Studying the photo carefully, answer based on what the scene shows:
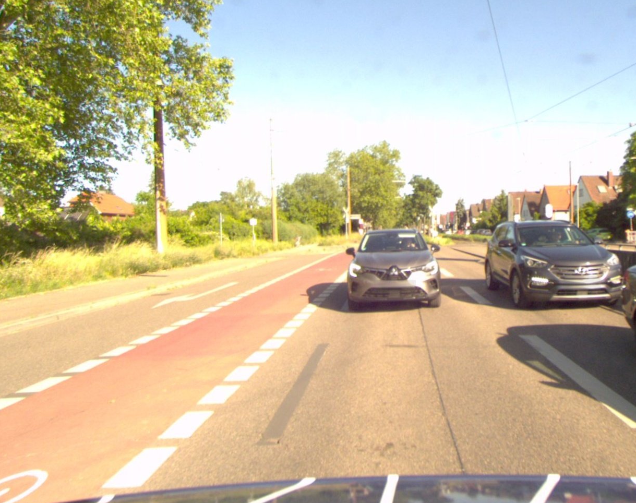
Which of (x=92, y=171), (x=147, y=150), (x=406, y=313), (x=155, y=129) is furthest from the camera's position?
(x=155, y=129)

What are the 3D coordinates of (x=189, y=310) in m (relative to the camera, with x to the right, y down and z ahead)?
(-2.74, 1.31, 11.25)

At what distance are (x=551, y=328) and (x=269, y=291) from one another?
27.8 ft

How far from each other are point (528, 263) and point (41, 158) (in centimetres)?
1179

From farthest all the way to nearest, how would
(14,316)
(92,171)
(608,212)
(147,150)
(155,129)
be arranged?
1. (608,212)
2. (155,129)
3. (147,150)
4. (92,171)
5. (14,316)

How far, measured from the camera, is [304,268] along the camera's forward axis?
21280 millimetres

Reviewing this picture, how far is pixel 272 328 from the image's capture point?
8648mm

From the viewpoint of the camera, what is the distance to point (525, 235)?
9.47 meters

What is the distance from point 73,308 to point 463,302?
8.80m

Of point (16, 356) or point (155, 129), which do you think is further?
point (155, 129)

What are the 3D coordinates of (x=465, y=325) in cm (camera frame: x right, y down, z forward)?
(256, 126, 784)

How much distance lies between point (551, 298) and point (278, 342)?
4607 mm

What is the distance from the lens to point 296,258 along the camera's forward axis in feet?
95.7

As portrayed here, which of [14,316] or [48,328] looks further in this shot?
[14,316]

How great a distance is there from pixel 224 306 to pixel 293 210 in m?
55.2

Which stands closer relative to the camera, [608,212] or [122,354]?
[122,354]

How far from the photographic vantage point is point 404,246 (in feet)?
35.1

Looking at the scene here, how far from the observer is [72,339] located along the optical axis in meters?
8.86

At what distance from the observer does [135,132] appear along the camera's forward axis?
17.3 meters

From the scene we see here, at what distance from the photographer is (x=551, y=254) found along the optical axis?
27.6 feet

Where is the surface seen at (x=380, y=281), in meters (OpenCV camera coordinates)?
(1.21, 0.55, 8.77)

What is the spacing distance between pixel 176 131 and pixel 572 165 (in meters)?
57.0

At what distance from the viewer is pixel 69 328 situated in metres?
9.91
